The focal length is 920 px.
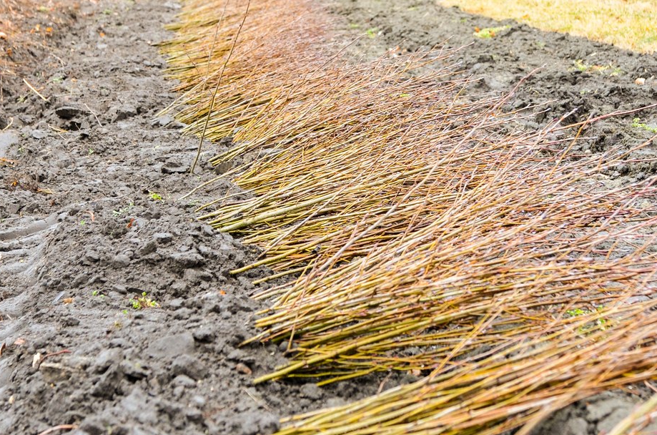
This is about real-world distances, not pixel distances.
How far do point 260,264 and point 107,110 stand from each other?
2.92 m

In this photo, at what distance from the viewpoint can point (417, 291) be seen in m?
2.47

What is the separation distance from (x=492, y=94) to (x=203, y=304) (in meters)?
2.75

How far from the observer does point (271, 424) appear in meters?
2.21

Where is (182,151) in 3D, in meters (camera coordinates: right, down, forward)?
(-0.74, -0.34, 4.79)

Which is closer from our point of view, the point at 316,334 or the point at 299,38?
the point at 316,334

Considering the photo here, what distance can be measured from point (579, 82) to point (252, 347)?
137 inches

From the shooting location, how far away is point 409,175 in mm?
3274

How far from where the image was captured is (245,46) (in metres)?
6.03

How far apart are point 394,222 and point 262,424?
1043 millimetres

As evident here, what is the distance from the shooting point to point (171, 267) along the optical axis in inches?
123

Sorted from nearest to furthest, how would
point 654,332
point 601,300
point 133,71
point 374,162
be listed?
point 654,332
point 601,300
point 374,162
point 133,71

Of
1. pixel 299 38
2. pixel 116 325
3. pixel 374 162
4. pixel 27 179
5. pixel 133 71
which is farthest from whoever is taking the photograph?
pixel 133 71

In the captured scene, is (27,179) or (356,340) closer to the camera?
(356,340)

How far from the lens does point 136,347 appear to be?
259cm

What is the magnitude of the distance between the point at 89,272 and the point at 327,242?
786 mm

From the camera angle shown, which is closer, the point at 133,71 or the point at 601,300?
the point at 601,300

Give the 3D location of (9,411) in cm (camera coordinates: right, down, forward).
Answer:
(-82, 50, 253)

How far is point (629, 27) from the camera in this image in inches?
321

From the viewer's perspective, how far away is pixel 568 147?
3.75m

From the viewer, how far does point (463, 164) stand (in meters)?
3.26

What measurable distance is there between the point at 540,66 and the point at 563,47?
1.04 m

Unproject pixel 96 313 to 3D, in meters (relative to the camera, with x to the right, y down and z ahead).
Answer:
(-0.70, 0.29, 2.89)
